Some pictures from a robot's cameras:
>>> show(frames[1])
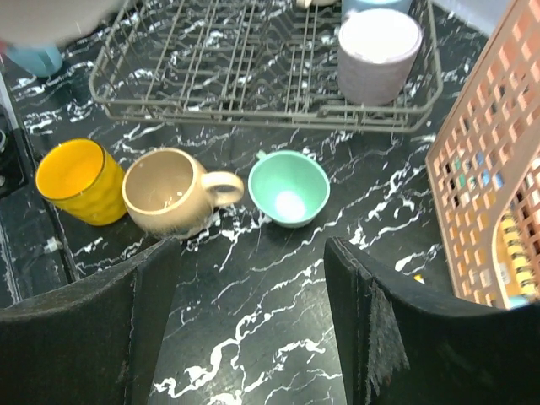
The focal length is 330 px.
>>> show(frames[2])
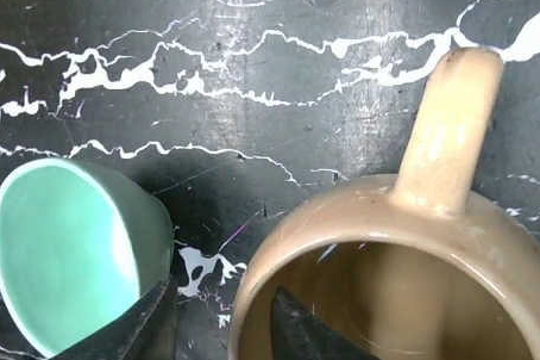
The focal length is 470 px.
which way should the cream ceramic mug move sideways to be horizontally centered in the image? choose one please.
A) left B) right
A)
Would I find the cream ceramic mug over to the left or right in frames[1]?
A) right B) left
B)
